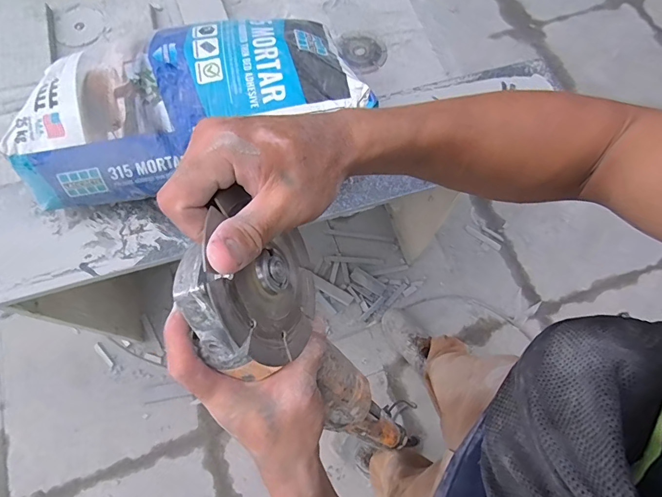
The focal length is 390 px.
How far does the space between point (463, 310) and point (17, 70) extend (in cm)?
134.4

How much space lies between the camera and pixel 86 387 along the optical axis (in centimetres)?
120.3

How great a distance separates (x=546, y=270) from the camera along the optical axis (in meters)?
1.40

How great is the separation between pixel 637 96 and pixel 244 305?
2.21 metres

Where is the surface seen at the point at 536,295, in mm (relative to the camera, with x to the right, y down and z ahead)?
(722, 163, 1377)

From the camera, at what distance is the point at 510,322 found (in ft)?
4.42

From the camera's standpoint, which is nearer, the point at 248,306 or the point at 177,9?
the point at 248,306

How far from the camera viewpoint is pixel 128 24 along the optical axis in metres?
0.80

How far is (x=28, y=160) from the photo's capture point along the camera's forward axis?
0.52 metres

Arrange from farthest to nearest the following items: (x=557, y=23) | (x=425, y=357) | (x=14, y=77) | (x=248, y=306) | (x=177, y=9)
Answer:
(x=557, y=23)
(x=425, y=357)
(x=177, y=9)
(x=14, y=77)
(x=248, y=306)

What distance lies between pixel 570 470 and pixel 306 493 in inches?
6.57

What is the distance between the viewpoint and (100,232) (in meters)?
0.62

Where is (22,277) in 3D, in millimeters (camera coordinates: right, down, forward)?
(-468, 44, 594)

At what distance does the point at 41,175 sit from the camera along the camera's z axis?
1.755 feet

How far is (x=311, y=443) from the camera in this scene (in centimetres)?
27.4

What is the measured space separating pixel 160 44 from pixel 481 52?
1630 mm

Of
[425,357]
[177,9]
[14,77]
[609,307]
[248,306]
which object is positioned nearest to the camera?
[248,306]

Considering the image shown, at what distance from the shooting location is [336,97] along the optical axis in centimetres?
55.9

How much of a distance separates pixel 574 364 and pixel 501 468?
0.10 meters

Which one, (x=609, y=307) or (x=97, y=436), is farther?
(x=609, y=307)

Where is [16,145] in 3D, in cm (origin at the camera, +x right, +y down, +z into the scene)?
(-41.4, -13.5, 51.5)

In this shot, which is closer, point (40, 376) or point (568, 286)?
point (40, 376)

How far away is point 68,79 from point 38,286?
303 millimetres
